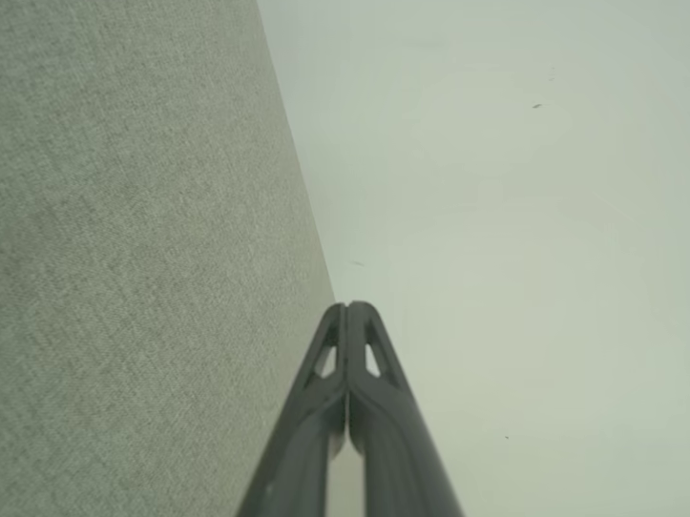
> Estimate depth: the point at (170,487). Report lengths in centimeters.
21.2 centimeters
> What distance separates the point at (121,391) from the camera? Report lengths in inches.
7.6 inches
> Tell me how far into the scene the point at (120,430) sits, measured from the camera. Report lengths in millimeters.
189 millimeters
